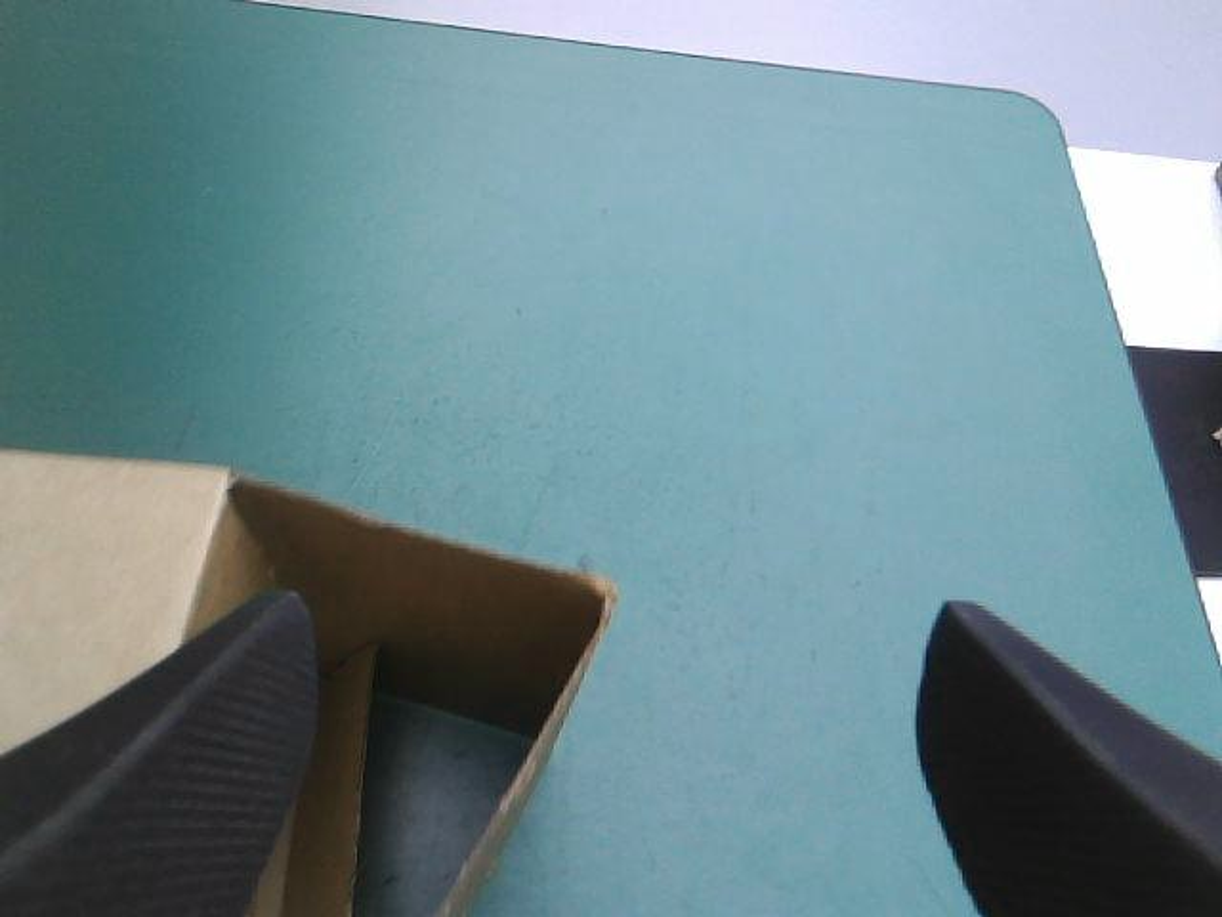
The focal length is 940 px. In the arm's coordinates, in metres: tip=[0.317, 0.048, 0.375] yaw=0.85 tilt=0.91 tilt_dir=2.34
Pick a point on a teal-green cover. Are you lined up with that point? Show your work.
Teal-green cover: pixel (749, 342)
Going straight down, the gripper lands at: (529, 881)
Offset right in the image ≈ 0.105 m
Offset up in the image ≈ 0.265 m
Image right, in the arm's axes = (cos(yaw), sin(yaw)) = (cos(0.85), sin(0.85)) = (0.660, 0.751)
Image up, in the arm's axes = (-sin(yaw), cos(yaw)) = (-0.751, 0.660)
Move = offset right · image right + offset up · image up = 0.105 · (0.660, 0.751) + 0.265 · (-0.751, 0.660) = (-0.130, 0.254) m
Target = tip + move = (0.317, 0.048) + (-0.130, 0.254) = (0.187, 0.302) m
Length of the move = √((-0.130)² + 0.254²) = 0.285 m
Lined up (within 0.02 m)? 0.285 ≥ 0.02, so no
